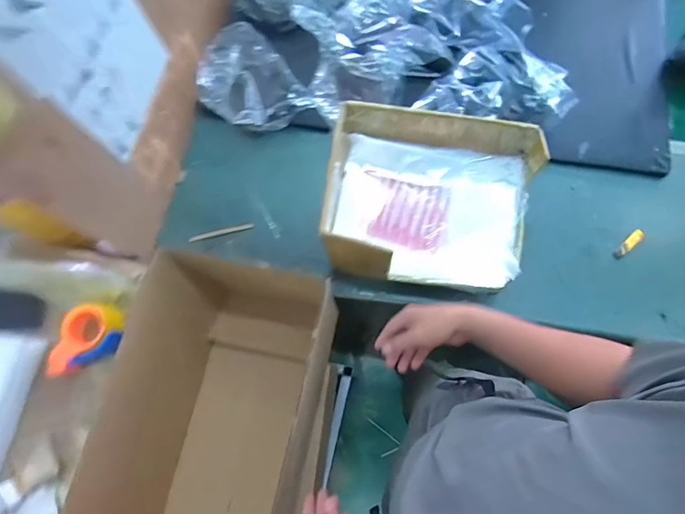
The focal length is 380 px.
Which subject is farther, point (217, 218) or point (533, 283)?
point (533, 283)

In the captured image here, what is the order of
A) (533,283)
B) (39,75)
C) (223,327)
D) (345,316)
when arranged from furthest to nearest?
(345,316), (533,283), (223,327), (39,75)

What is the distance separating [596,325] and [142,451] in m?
1.133

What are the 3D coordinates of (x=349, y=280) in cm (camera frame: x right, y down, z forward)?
(1.9, 5.6, 87.8)

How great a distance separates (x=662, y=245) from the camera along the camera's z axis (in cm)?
89.3

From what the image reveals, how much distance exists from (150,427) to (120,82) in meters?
0.699

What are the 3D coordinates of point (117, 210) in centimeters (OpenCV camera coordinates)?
(-47.0, -9.3, 85.7)

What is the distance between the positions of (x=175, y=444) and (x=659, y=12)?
1.741 metres

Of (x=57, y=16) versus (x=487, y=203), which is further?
(x=487, y=203)

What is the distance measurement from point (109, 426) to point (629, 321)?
3.837 feet

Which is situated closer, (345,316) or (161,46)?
(161,46)

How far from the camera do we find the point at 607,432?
219 millimetres

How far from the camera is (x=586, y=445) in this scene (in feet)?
0.731

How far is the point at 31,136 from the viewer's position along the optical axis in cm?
66.9

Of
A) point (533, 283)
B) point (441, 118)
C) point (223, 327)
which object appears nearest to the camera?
point (441, 118)

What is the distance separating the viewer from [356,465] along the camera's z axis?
4.692 feet

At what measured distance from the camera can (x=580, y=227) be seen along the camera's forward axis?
0.960 meters

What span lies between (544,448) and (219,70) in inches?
45.03

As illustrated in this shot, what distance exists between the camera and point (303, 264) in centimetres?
95.0

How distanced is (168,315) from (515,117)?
0.932m

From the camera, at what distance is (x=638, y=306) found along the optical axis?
89.4cm

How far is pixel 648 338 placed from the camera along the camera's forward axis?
889 mm

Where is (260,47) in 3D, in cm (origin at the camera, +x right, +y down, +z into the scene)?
(-20.6, -53.9, 105.1)
